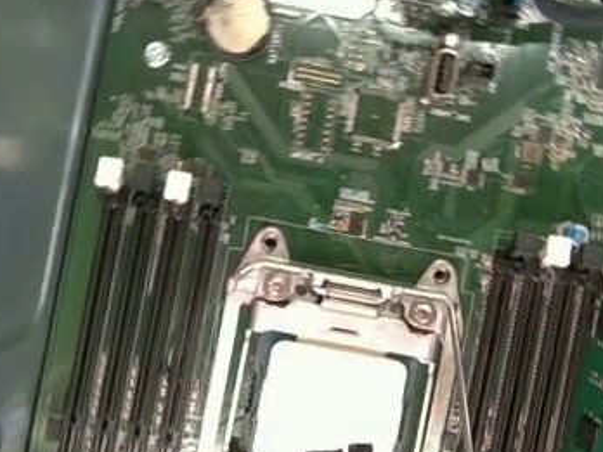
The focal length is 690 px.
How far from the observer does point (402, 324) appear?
0.214 metres

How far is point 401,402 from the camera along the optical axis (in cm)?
21.3

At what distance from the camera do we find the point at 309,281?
0.702ft

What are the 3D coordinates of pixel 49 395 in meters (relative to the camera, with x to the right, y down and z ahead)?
(-0.079, 0.053, 0.217)

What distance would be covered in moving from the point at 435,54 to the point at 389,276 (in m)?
0.071

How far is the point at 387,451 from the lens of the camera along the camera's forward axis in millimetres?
212

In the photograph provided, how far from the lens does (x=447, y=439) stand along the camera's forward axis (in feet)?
0.722

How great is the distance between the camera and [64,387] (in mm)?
217

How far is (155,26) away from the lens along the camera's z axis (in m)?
0.217

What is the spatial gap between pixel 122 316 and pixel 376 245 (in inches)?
3.26

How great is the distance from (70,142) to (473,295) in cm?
13.5

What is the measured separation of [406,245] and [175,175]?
76 mm

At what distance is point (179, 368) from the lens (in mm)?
217

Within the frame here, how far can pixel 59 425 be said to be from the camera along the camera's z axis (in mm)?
217

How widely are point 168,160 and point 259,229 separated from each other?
0.036 meters

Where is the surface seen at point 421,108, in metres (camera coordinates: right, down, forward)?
(0.038, -0.038, 0.219)

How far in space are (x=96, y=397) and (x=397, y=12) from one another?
0.155 metres

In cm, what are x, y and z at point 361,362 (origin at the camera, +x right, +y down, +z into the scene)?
(1.8, 4.2, 21.2)
